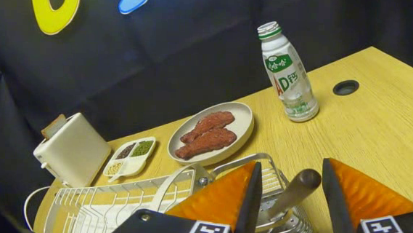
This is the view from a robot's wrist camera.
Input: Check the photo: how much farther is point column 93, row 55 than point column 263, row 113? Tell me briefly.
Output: by 0.189 m
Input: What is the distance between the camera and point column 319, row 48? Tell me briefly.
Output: Around 0.535 m.
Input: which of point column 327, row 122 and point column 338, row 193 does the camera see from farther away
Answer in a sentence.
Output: The farther one is point column 327, row 122.
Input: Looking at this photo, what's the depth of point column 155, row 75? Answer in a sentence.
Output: The camera is 0.673 m from point column 155, row 75.
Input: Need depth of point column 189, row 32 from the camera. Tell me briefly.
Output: Around 0.589 m.
